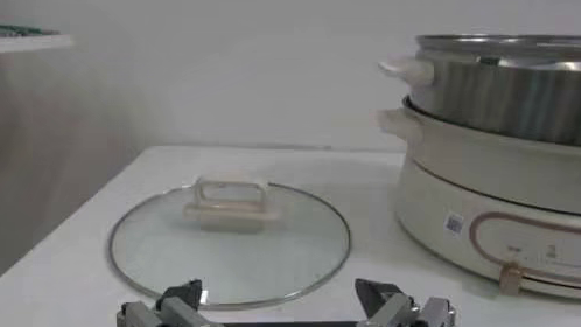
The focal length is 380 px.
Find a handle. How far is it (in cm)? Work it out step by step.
Position in the image: (411, 69)
Opposite edges: (383, 71), (433, 71)
Apparent size = 433 − 383 = 50 px
Real size ≈ 4.9 cm
Distance from the camera = focal length × real size / apparent size = 380 × 4.9 / 50 = 37.2 cm
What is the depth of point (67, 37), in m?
0.601
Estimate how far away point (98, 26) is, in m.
0.721
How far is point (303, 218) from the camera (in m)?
0.494
